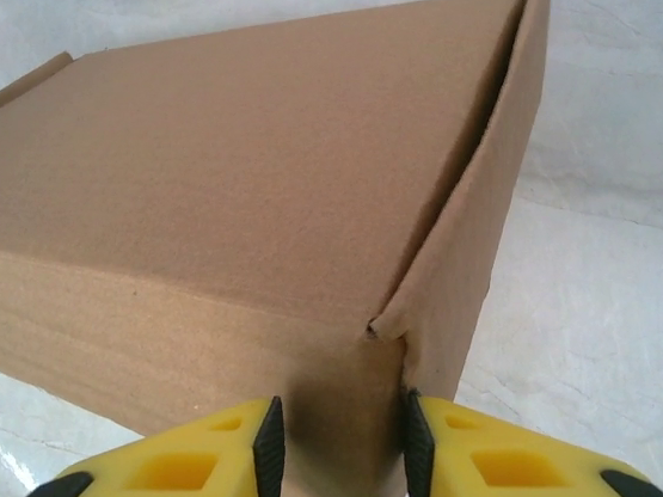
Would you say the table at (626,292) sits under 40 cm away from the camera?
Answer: Yes.
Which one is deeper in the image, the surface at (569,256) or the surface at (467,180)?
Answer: surface at (569,256)
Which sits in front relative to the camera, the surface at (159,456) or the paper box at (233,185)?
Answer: surface at (159,456)
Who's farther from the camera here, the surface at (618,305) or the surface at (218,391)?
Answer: surface at (618,305)
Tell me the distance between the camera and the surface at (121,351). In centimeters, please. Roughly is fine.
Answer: 13
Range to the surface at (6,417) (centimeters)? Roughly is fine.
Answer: 33
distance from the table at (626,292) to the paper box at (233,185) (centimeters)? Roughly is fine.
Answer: 20
